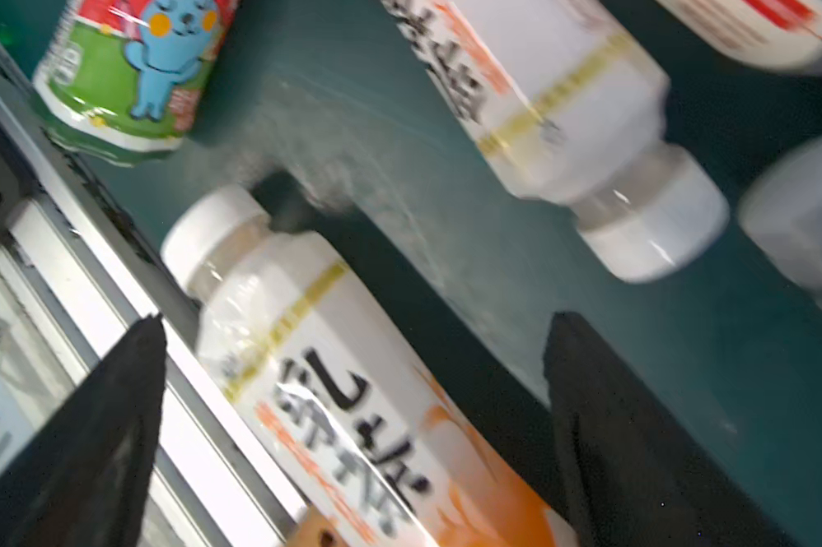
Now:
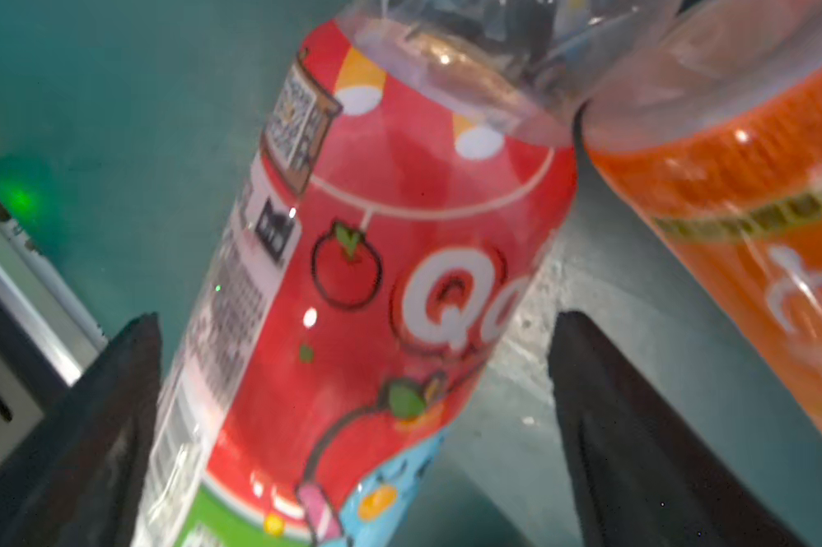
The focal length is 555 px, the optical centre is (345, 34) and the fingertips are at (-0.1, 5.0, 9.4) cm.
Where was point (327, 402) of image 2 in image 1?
out of view
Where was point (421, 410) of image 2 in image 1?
out of view
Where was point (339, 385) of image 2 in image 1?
out of view
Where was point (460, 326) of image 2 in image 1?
out of view
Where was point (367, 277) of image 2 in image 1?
out of view
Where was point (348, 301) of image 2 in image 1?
out of view
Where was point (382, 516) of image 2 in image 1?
[165, 36]
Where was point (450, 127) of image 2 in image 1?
out of view
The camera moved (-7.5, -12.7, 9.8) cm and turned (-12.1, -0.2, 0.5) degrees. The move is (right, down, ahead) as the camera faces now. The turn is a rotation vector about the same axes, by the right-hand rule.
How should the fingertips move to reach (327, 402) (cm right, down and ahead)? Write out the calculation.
Match in image 1: out of view, so can't triangulate
Depth ~ 9.5 cm
Right of the camera ~ -0.3 cm
Down from the camera ~ 5.9 cm
Offset = (right, down, depth) - fingertips = (-0.3, 5.9, 9.5) - (-0.1, 5.0, 9.4) = (-0.2, 0.9, 0.1) cm
Would the fingertips close on that exact spot? yes
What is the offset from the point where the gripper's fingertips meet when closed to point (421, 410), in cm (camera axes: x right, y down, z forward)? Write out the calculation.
Match in image 1: out of view, so can't triangulate
Depth ~ 9.5 cm
Right of the camera ~ 1.3 cm
Down from the camera ~ 6.0 cm
Offset = (right, down, depth) - fingertips = (1.3, 6.0, 9.5) - (-0.1, 5.0, 9.4) = (1.4, 1.0, 0.1) cm
Would the fingertips close on that exact spot? yes
